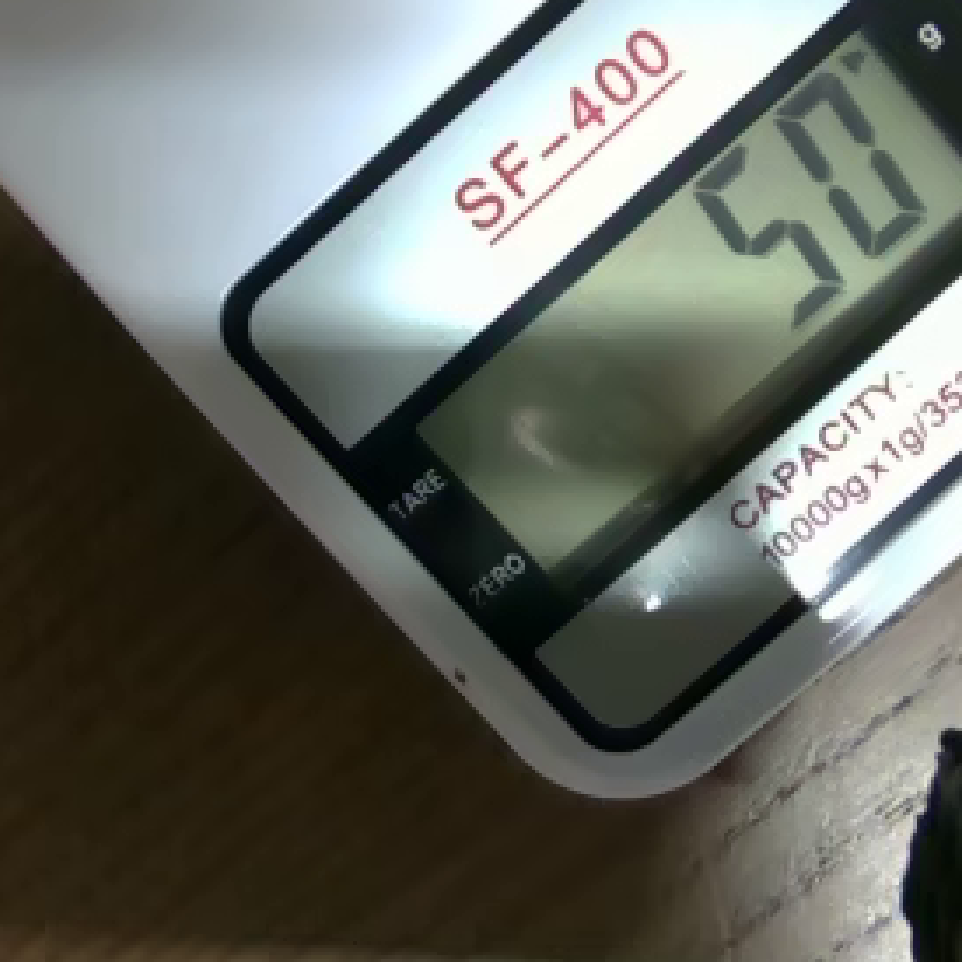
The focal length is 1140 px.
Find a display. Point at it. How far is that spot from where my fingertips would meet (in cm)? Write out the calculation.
Where the fingertips would meet: pixel (378, 834), depth ≈ 9.5 cm
Display: pixel (718, 306), depth ≈ 10.0 cm
Forward = object depth - fingertip depth = 10.0 - 9.5 = 0.5 cm
Right of the fingertips ≈ 3.0 cm
Down from the fingertips ≈ -4.5 cm
Distance = √(forward² + right² + down²) = √(0.5² + 3.0² + (-4.5)²) = 5.4 cm
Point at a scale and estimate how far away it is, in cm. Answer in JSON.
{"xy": [666, 169], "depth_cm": 9.9}
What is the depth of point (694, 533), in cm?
10.2
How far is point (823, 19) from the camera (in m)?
0.10
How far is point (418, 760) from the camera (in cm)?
12.2
